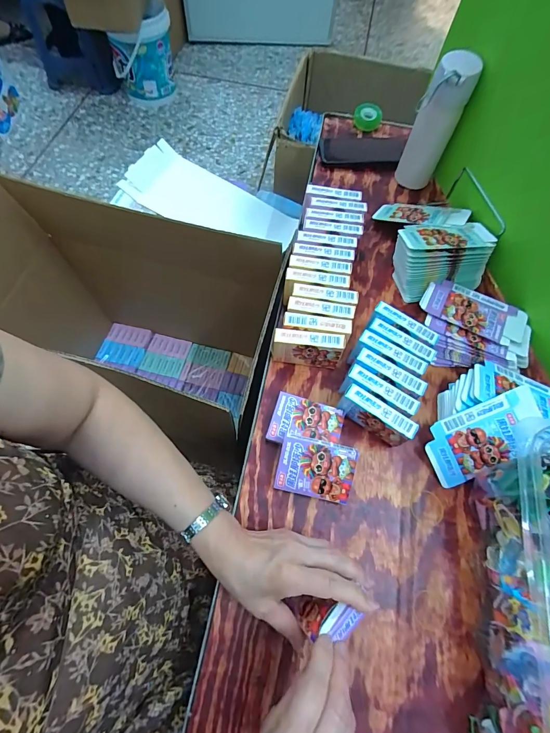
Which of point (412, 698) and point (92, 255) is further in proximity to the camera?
point (92, 255)

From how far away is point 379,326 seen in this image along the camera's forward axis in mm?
461

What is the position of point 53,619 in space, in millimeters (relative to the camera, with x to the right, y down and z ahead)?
(-132, 151, 202)

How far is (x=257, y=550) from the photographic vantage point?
325mm

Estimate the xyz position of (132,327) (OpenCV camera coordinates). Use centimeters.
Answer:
(-46.8, -12.9, 111.8)

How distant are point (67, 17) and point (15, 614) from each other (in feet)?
7.743

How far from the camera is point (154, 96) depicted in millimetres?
1732

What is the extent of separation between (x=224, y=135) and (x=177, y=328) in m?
1.215

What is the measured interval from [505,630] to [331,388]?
0.319m

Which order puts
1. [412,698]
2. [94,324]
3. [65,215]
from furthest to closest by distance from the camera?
[94,324]
[65,215]
[412,698]

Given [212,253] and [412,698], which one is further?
[212,253]

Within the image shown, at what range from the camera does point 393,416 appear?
0.410 metres

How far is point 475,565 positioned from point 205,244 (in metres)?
0.647

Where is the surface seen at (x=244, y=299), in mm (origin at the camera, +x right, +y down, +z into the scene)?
(-75, -163, 822)

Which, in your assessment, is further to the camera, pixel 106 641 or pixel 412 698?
pixel 412 698

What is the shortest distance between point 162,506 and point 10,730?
6.56 inches

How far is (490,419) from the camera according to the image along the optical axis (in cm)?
43.5

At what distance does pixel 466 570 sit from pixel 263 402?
0.321 m

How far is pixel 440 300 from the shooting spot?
52.2 cm

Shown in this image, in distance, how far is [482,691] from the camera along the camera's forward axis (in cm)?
36.4

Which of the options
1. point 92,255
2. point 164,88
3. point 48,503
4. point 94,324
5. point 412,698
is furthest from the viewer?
point 164,88

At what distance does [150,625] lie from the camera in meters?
0.363

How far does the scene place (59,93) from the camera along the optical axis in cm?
183.6
